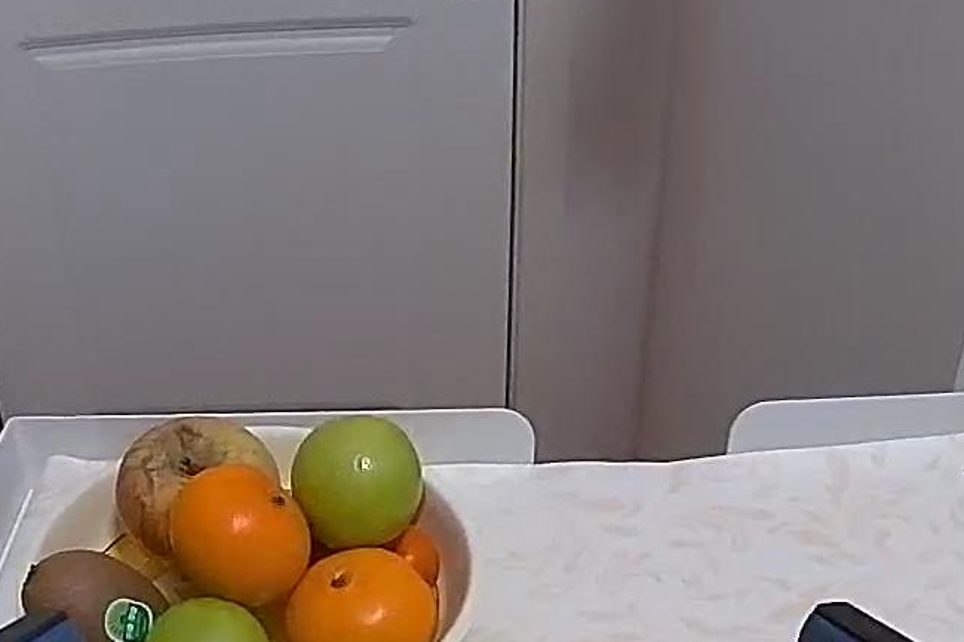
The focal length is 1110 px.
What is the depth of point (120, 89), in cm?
133.6
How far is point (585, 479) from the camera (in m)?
0.567
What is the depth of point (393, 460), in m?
0.450
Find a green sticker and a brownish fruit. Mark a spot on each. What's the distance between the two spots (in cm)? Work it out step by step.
Green sticker: pixel (129, 620), depth ~ 40.5 cm
Brownish fruit: pixel (138, 492), depth ~ 46.3 cm
Gap in the image plane ~ 4.4 cm
Depth gap = 46.3 - 40.5 = 5.8 cm
Distance = sqrt(gap in the image plane**2 + depth gap**2) = sqrt(4.4**2 + 5.8**2) = 7.3 cm
